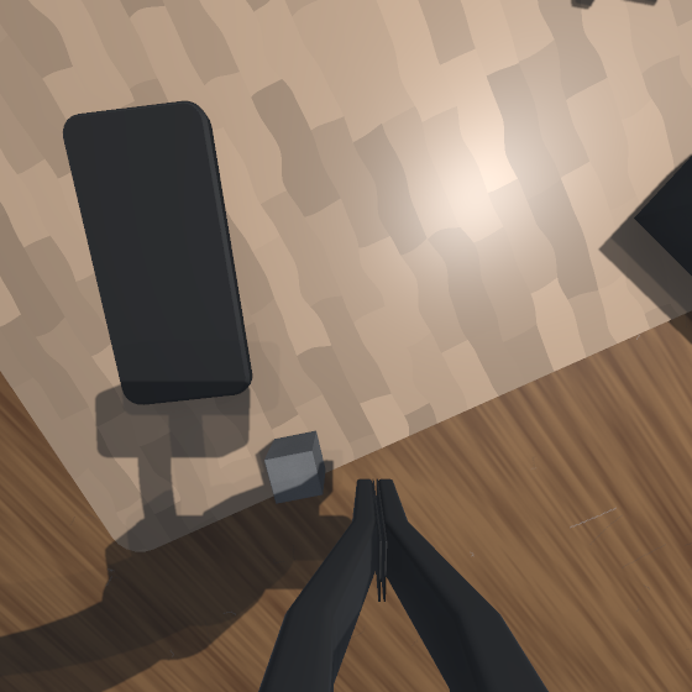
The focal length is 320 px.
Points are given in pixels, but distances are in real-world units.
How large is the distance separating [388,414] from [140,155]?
0.18 meters

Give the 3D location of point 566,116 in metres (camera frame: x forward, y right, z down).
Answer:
(0.155, 0.108, -0.112)

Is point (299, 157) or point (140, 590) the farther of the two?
point (140, 590)

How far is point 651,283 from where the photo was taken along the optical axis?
168 millimetres

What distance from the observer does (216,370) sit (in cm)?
16.7

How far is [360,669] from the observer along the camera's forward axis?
21.0 centimetres

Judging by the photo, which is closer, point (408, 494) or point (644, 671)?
point (408, 494)

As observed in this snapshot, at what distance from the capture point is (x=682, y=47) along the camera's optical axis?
0.15 m

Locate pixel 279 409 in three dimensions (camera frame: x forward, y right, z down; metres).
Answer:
(0.179, -0.037, 0.036)

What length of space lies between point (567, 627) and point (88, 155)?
383mm

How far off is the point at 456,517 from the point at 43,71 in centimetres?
31.8

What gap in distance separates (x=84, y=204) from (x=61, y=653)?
28.1 cm

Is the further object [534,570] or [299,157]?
[534,570]

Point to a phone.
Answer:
[161,250]

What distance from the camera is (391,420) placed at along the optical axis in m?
0.18

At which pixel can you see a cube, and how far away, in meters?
(295,467), 0.158 meters

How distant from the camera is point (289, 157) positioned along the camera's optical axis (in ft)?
0.52

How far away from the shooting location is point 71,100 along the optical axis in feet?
0.50

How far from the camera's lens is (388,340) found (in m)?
0.17
